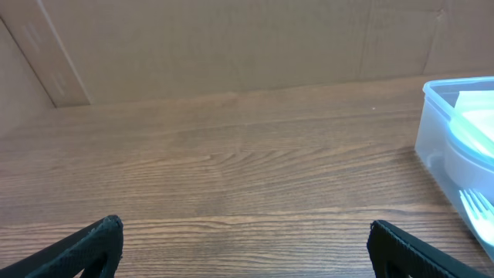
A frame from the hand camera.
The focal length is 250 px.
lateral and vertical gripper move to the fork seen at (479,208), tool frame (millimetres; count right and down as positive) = (229, 97)
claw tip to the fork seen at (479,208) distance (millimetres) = 276
